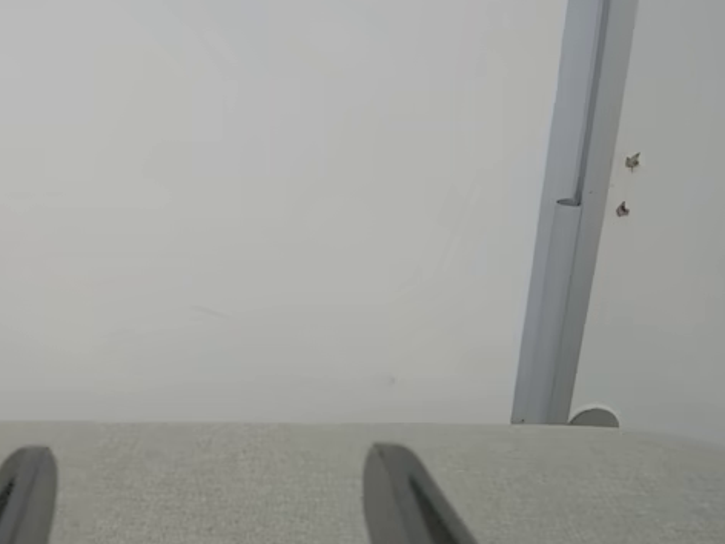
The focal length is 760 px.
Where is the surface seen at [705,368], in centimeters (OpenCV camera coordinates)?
(28.8, 8.5, 71.9)

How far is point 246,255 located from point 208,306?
55mm

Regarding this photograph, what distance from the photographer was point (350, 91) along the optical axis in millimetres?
580

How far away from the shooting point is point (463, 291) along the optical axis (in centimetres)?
64.8

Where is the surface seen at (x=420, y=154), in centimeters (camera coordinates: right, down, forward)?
(4.1, -8.8, 60.6)

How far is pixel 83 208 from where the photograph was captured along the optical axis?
0.576 metres

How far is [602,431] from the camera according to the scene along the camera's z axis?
1.555 feet

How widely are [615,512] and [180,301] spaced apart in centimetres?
36.3

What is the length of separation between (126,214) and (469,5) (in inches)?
11.49

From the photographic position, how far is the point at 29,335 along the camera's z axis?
0.604 metres

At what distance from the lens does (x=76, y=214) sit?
57.6 centimetres

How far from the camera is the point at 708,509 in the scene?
0.408 meters

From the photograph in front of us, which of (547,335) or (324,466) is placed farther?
(547,335)

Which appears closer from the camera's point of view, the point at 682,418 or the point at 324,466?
the point at 324,466

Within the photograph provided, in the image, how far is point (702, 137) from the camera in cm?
64.6

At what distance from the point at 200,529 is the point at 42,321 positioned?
0.329m

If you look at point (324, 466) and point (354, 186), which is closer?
point (324, 466)

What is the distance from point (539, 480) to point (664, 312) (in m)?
0.328

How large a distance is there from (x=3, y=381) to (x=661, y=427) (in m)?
0.585

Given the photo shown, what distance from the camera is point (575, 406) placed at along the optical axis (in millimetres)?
714

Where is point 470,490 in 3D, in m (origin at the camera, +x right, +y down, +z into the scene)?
(0.054, 0.111, 0.397)
